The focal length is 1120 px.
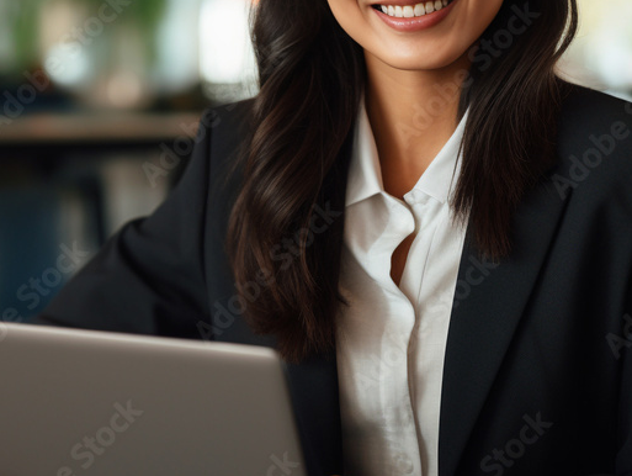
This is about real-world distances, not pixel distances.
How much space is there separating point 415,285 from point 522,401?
0.20 m

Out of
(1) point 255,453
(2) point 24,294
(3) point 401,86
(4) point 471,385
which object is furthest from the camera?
(2) point 24,294

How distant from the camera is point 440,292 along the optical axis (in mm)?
1367

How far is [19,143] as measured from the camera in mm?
3629

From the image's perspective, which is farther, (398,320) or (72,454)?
(398,320)

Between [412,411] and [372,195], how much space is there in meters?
0.28

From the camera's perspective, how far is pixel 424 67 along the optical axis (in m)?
1.39

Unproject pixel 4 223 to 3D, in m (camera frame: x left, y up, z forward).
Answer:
(0.92, 0.04, 3.33)

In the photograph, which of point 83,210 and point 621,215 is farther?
point 83,210

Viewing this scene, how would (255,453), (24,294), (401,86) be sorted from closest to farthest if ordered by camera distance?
(255,453), (401,86), (24,294)

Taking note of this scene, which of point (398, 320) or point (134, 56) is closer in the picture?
point (398, 320)

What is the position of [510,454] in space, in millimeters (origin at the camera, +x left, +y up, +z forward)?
(-219, -243, 1277)

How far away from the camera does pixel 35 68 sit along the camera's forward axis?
3.63 metres

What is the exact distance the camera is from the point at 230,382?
32.2 inches

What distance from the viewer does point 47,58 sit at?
11.9 feet

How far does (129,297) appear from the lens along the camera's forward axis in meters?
1.53

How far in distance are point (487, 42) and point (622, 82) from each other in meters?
2.92

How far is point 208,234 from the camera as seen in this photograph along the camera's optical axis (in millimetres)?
1495

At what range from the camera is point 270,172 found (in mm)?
1449

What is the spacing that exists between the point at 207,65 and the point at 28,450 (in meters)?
2.95

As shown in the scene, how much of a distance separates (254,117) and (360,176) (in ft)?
0.59

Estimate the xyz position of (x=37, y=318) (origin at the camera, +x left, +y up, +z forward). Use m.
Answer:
(0.38, -0.11, 1.53)

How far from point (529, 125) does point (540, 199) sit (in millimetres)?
102
